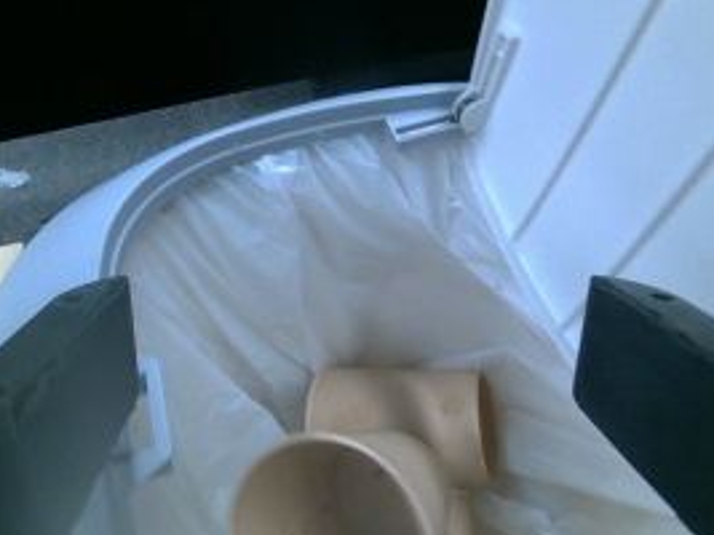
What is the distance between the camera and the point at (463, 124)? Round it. About 20 cm.
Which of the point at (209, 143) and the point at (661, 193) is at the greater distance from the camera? The point at (209, 143).
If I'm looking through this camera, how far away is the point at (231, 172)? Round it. About 20 cm.
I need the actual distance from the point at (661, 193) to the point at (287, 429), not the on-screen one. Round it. About 21 cm.
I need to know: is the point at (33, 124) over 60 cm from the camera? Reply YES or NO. YES.
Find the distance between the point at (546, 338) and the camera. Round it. About 18 cm.
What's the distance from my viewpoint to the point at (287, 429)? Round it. About 29 cm.
